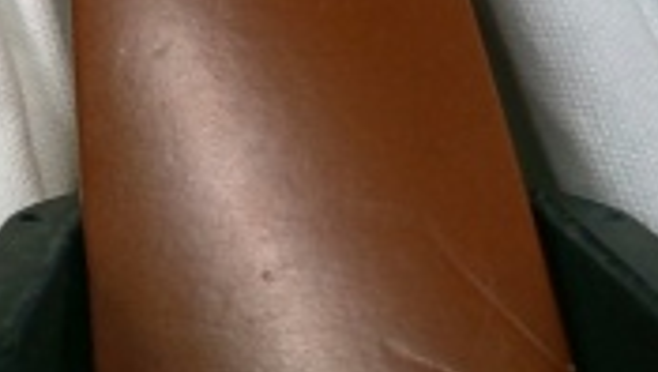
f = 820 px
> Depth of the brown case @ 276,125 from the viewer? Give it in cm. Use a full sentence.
The brown case @ 276,125 has a depth from the camera of 9.0 cm.
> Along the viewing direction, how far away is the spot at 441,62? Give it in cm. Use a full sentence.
The spot at 441,62 appears at a camera distance of 9.6 cm.
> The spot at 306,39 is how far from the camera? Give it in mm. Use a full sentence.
Measured from the camera, the spot at 306,39 is 95 mm away.
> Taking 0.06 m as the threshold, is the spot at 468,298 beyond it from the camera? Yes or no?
yes
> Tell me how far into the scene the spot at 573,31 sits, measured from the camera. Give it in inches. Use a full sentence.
The camera sees the spot at 573,31 at a depth of 4.9 in.
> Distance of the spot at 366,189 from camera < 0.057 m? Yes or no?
no
